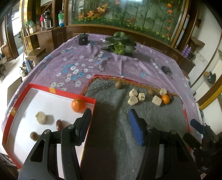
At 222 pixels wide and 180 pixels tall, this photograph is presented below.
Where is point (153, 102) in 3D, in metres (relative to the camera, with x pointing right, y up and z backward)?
(0.138, -0.037, -0.241)

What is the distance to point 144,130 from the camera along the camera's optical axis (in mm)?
71

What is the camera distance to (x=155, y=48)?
1140mm

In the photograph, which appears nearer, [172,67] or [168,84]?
[168,84]

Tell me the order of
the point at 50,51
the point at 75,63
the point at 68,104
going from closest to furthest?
the point at 68,104
the point at 75,63
the point at 50,51

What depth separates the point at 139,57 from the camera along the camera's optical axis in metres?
0.436

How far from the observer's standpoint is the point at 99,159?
0.138 meters

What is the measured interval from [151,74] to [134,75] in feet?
0.294

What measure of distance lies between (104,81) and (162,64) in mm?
416

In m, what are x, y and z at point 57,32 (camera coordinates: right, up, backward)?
(-0.848, 0.941, -0.942)

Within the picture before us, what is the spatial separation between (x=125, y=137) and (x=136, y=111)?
3.18 inches

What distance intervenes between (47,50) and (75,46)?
1.156 meters

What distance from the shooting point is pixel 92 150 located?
0.148 meters

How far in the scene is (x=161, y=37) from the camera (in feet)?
3.229

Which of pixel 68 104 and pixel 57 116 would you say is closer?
pixel 57 116

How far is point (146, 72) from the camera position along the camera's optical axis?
355mm

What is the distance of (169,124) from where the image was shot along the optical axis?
8.36 inches

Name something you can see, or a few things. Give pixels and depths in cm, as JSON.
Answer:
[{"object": "white tray", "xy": [41, 99], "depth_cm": 19.7}, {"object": "grey mat", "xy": [111, 138], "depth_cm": 17.2}]
